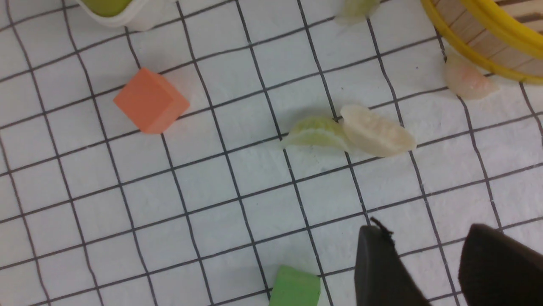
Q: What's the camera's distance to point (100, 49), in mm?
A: 335 millimeters
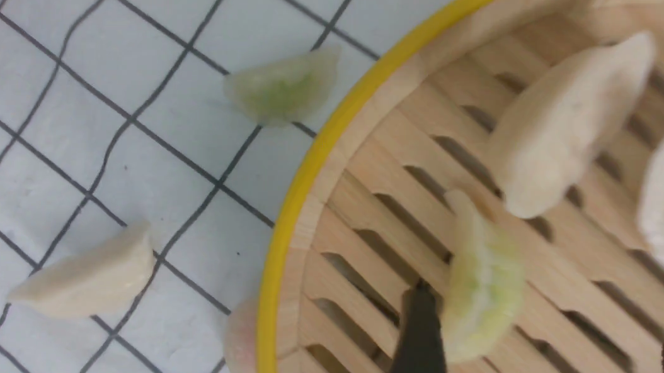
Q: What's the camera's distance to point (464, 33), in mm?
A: 172 millimeters
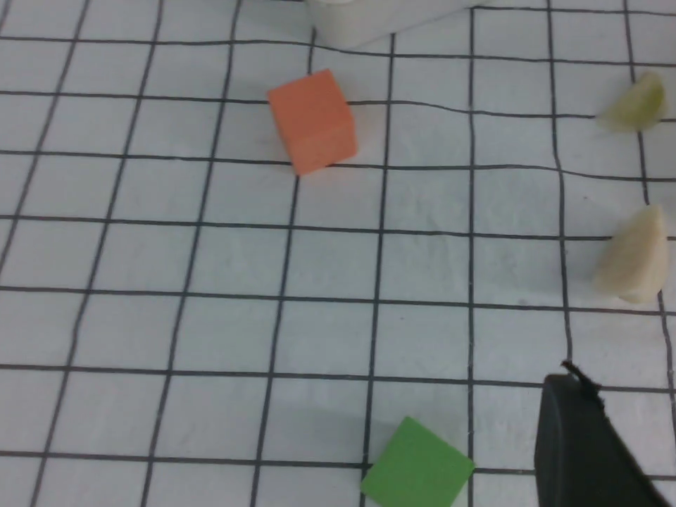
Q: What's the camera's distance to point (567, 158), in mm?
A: 353 millimeters
